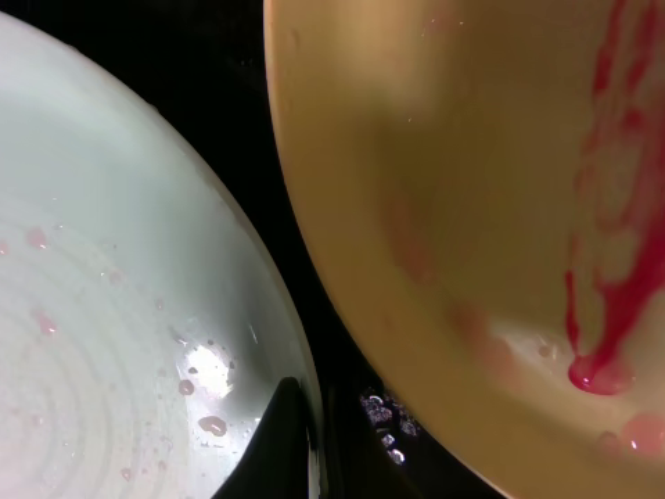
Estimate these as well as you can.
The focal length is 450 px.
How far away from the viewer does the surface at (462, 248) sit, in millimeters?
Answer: ~88 mm
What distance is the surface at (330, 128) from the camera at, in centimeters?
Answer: ~7.5 cm
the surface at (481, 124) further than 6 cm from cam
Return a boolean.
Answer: true
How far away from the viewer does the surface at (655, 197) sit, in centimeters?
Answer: ~8.5 cm
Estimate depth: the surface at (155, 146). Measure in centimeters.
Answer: ~8.8 cm
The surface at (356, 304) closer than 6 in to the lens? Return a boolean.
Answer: true
